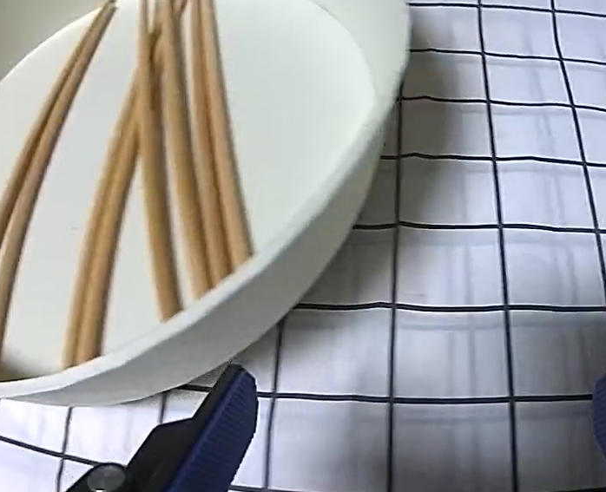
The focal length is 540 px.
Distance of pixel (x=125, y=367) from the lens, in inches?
5.5in
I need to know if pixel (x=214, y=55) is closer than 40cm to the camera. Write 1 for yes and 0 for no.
1
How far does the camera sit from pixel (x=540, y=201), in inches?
9.0in
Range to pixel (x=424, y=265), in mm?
223mm
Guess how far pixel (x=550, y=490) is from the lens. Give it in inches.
6.7in
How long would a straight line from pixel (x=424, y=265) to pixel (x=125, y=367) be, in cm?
13.4cm
